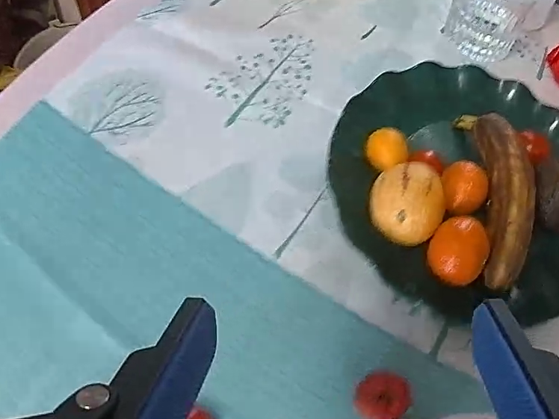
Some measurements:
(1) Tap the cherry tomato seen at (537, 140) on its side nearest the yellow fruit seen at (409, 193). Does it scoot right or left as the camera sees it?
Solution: right
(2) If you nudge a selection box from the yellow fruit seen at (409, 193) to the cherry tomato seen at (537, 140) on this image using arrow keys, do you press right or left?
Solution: right
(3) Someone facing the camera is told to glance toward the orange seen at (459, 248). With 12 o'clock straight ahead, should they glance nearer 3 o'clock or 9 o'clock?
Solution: 9 o'clock
